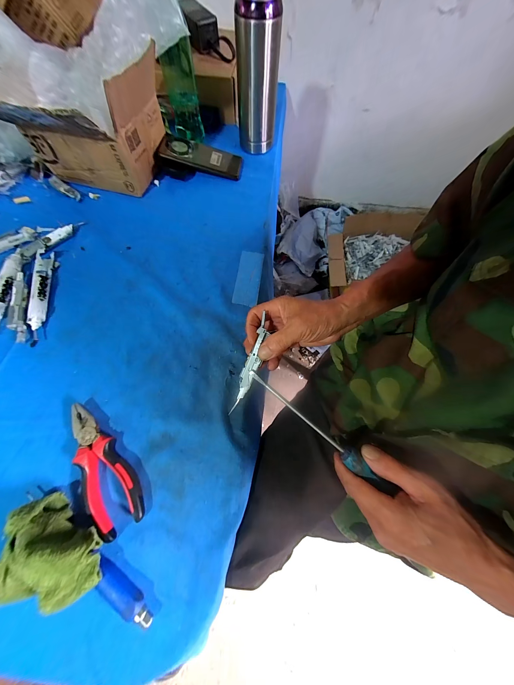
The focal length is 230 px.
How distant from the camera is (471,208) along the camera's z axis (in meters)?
0.25

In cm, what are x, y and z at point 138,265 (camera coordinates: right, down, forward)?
(-21.3, -13.8, 40.7)

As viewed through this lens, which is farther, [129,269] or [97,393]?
[129,269]

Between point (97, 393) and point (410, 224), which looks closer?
point (97, 393)

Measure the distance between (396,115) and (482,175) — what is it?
747 mm

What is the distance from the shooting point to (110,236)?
0.43 metres

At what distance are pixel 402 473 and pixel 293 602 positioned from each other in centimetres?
83.9

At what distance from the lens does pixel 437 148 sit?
0.79 metres

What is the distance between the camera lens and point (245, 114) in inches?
21.36

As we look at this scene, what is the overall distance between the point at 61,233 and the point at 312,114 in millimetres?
786

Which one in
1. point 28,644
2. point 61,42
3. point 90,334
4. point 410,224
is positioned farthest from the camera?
point 410,224

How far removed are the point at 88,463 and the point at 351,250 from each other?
1.09 metres

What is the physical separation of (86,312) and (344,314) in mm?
391

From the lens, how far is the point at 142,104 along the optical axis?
0.39 m

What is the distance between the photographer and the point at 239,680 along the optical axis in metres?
0.65

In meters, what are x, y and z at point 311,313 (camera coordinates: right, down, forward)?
(0.067, -0.036, 0.284)

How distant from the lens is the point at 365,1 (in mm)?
528

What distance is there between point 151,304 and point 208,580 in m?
0.37

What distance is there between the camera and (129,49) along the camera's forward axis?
1.138 feet

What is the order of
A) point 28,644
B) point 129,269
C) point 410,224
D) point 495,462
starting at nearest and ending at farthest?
point 495,462
point 28,644
point 129,269
point 410,224

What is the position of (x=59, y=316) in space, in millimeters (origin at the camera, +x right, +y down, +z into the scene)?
(-311, -41, 358)

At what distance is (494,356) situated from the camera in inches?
7.36

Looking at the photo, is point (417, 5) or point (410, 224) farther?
point (410, 224)
